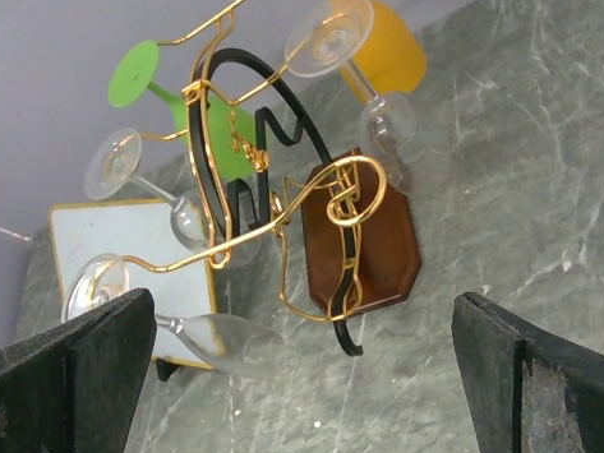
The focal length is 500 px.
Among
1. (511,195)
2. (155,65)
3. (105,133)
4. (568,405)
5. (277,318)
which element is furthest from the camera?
(105,133)

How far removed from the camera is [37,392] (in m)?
0.09

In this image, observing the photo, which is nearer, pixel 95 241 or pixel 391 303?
pixel 391 303

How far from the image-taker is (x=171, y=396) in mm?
661

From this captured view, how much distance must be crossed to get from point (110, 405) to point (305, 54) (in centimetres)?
28.7

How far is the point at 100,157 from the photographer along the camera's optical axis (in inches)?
17.43

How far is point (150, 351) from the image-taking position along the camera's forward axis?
0.473 ft

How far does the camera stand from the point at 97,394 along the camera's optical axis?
0.11 metres

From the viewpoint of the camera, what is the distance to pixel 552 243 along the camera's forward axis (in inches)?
18.75

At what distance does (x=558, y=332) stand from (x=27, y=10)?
0.69 meters

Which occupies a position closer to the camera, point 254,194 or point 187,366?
point 254,194

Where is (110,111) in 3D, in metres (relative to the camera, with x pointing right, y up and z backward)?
(-0.291, 0.174, -0.778)

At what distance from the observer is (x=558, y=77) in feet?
1.79

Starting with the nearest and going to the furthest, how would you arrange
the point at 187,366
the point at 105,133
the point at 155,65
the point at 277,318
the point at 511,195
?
the point at 155,65
the point at 511,195
the point at 277,318
the point at 187,366
the point at 105,133

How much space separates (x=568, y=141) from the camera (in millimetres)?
508

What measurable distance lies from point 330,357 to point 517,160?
11.71 inches

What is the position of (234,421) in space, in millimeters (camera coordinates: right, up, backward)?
(-80, -232, -591)

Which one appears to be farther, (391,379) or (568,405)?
(391,379)

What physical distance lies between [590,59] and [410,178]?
275 mm

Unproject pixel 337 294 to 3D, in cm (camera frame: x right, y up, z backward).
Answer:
(3.6, -6.7, -49.7)

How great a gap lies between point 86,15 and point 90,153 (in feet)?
0.91

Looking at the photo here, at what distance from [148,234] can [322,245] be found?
218mm

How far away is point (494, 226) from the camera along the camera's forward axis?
51.5cm
